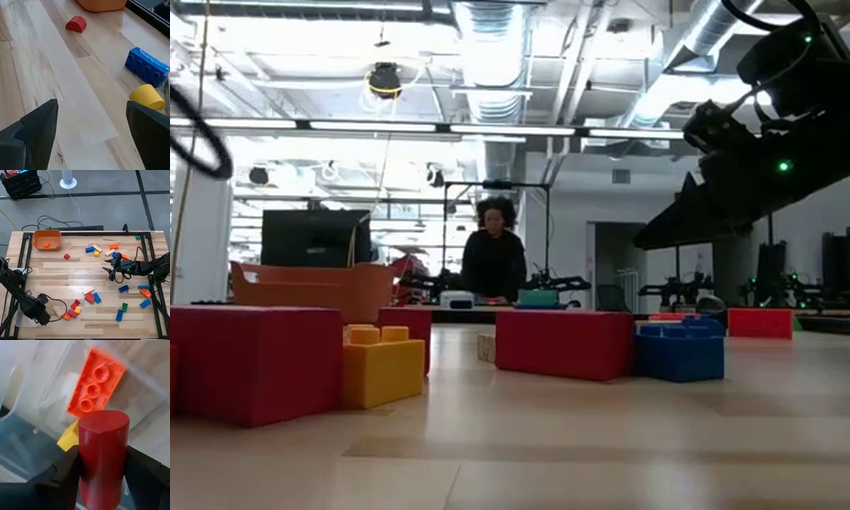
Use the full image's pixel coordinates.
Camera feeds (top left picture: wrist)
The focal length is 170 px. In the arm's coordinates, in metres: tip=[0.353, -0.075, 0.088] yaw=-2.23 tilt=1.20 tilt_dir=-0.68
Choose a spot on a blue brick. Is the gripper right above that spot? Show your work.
Blue brick: at (147, 66)
Spot straight below the gripper: (82, 163)
Offset right in the image ≈ 0.097 m
Offset up in the image ≈ 0.130 m
Image right, in the arm's axes = (cos(yaw), sin(yaw)) = (cos(-2.23), sin(-2.23)) = (-0.612, -0.790)
Image up, in the arm's axes = (-sin(yaw), cos(yaw)) = (0.790, -0.612)
Move = offset right * image right + offset up * image up = 0.097 * (-0.612, -0.790) + 0.130 * (0.790, -0.612) = (0.043, -0.156) m
New position = tip + move = (0.353, -0.075) + (0.043, -0.156) = (0.396, -0.231) m
Length of the move = sqrt(0.043^2 + (-0.156)^2) = 0.162 m
Lined up (within 0.02 m)? 0.162 >= 0.02, so no
